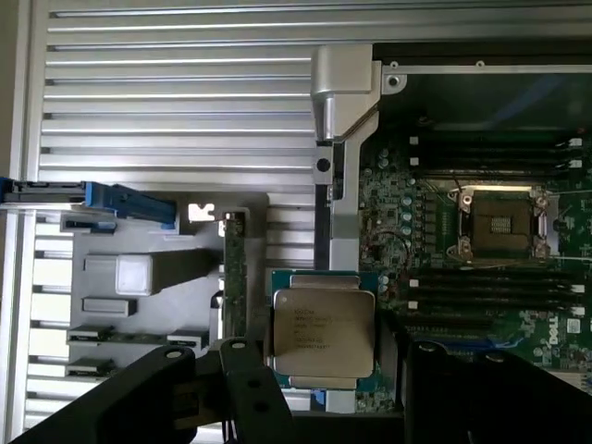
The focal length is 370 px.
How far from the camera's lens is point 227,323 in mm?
312

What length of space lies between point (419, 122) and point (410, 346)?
283 mm

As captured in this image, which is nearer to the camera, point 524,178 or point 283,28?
point 524,178

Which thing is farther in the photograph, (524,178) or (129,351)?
(129,351)

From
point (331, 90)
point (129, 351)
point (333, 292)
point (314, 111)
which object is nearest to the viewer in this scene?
point (333, 292)

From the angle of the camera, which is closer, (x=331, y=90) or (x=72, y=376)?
(x=331, y=90)

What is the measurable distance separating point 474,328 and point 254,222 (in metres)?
0.24

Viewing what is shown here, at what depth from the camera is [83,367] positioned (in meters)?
0.37

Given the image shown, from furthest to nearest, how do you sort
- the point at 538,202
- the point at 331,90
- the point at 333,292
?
the point at 538,202
the point at 331,90
the point at 333,292

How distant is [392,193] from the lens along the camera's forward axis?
1.196 ft

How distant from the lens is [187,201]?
36.6 cm

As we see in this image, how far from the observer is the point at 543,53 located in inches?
8.23

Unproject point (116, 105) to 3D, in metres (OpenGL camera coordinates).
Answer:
(-0.203, 0.136, -0.408)

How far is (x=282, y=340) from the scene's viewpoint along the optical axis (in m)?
0.14

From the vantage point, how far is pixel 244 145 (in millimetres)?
392

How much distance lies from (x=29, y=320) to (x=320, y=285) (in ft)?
1.37

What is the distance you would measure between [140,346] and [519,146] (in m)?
0.43

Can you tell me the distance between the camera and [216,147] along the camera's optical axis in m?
0.40

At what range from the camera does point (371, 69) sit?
0.22 metres

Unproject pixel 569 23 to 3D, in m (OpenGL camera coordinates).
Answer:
(0.288, 0.213, -0.380)

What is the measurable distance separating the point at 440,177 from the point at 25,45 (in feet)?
1.61

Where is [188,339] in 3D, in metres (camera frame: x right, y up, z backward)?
(-0.107, -0.114, -0.363)

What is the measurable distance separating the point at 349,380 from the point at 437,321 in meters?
0.25
